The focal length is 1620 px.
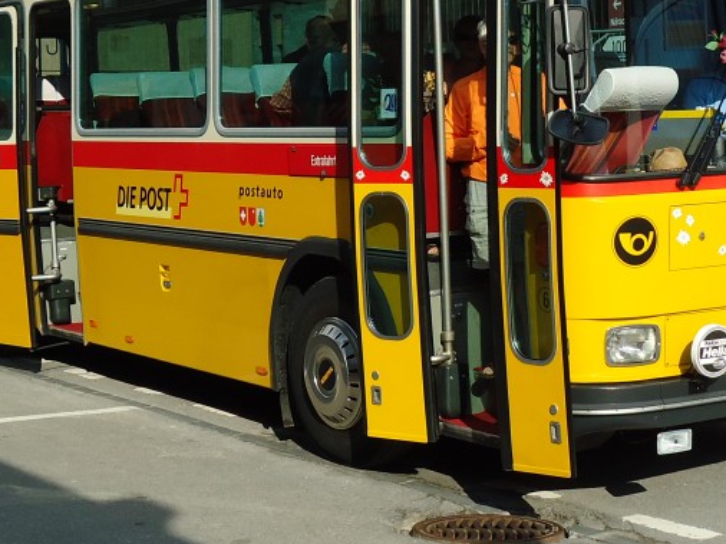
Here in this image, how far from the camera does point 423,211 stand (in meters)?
7.86

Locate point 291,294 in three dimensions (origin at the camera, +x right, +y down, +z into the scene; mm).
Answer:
(-400, 127, 9269)

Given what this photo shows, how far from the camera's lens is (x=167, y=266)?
1056cm

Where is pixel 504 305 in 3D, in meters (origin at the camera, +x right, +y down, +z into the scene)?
(0.64, 0.15, 7.35)

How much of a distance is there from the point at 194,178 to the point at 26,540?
319 cm

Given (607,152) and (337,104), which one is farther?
(337,104)

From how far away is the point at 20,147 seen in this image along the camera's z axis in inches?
487

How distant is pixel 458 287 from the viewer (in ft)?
26.0

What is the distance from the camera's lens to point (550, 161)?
23.2 feet

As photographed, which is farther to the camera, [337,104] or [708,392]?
[337,104]

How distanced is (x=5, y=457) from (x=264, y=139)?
2.31 metres

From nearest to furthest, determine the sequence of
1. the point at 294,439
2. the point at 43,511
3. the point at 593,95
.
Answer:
the point at 593,95
the point at 43,511
the point at 294,439

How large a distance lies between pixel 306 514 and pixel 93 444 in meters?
2.30

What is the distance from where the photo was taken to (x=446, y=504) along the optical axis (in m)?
8.06

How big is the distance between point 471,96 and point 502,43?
0.61m

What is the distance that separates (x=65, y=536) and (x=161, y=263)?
10.8ft

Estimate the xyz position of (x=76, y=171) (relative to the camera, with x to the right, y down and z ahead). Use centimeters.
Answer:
(-203, -72, 1165)

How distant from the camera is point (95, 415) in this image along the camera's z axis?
35.3 ft

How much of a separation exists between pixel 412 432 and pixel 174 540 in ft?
4.28

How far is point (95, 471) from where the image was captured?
899cm

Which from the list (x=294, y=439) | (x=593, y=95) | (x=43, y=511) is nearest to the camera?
(x=593, y=95)

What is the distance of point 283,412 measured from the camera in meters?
9.41

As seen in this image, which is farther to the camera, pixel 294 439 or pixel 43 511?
pixel 294 439
